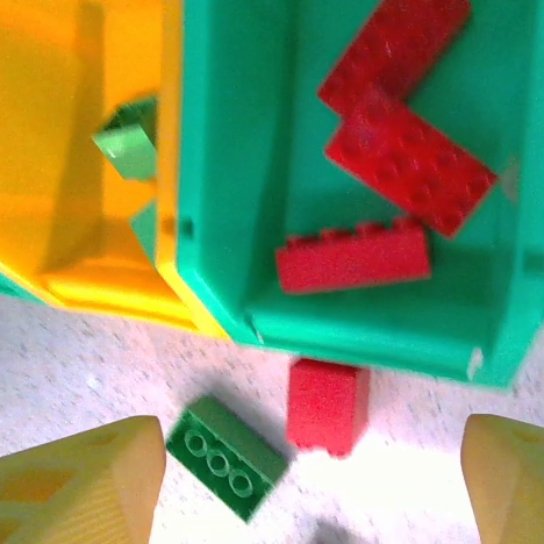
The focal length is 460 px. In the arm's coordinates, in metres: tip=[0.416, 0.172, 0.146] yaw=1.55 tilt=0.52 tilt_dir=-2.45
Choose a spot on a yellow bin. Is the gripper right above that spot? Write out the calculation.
Yellow bin: at (49, 58)
Spot straight below the gripper: (391, 342)
Offset right in the picture ~ -0.174 m
Offset up in the picture ~ 0.132 m
Picture right, in the arm's axes = (cos(yaw), sin(yaw)) = (cos(1.55), sin(1.55)) = (0.021, 1.000)
Picture up, in the arm's axes = (-sin(yaw), cos(yaw)) = (-1.000, 0.021)
Move = offset right * picture right + offset up * picture up = -0.174 * (0.021, 1.000) + 0.132 * (-1.000, 0.021) = (-0.136, -0.171) m
Goal = tip + move = (0.416, 0.172) + (-0.136, -0.171) = (0.280, 0.001) m
Distance to move = sqrt((-0.136)**2 + (-0.171)**2) = 0.218 m
Lined up (within 0.02 m)? 0.218 >= 0.02, so no
